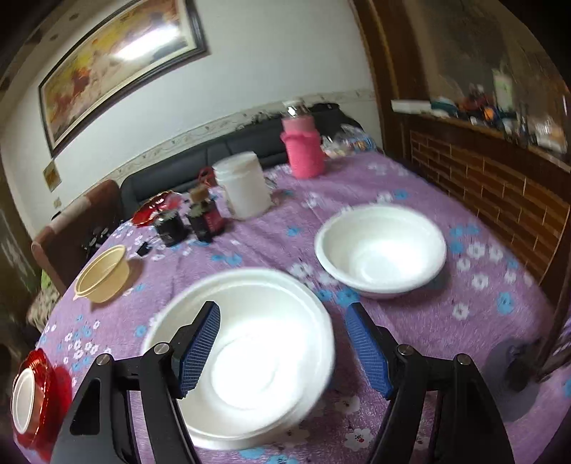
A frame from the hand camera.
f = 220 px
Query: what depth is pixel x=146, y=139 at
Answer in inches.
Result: 54
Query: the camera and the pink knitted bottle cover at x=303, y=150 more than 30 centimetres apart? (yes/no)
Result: yes
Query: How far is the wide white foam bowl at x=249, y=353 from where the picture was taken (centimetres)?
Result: 18
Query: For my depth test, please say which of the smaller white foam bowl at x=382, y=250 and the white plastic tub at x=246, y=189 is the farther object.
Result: white plastic tub
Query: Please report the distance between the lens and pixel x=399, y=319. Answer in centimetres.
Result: 17
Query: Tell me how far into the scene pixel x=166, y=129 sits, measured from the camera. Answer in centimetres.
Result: 137
